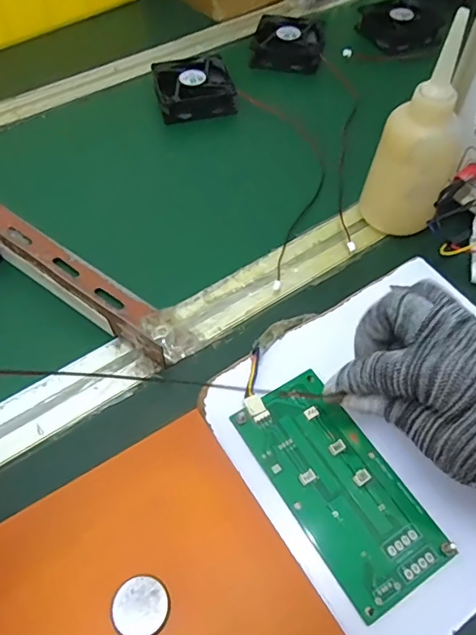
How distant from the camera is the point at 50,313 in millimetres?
426

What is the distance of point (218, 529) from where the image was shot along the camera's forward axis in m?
0.281

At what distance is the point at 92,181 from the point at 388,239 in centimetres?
32.8

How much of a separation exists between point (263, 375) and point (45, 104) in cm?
40.8

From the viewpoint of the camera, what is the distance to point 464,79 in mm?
380

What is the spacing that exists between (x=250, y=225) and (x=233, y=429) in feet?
1.030

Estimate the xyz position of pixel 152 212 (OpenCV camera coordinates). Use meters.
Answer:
(-0.097, -0.120, 0.575)

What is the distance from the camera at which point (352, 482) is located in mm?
295

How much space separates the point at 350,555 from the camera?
0.274m

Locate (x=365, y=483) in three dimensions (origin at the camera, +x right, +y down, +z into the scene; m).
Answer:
(0.075, 0.098, 0.294)

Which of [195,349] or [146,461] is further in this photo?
[195,349]

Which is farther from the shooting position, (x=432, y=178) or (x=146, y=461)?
(x=432, y=178)

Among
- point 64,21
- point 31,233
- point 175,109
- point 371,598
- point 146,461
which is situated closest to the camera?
point 371,598

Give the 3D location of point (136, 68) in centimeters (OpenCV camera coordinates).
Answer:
(-11.4, -28.0, 56.8)

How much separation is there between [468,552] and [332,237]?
253mm

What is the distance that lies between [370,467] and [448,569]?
0.066 metres

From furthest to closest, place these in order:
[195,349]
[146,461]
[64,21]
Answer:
[64,21] > [195,349] > [146,461]

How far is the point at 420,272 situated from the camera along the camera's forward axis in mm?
386

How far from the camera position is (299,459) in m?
0.303

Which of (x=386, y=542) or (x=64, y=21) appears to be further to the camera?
(x=64, y=21)

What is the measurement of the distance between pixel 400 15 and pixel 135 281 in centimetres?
45.1

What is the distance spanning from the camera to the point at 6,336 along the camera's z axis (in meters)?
0.408

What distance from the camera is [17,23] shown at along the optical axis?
603mm
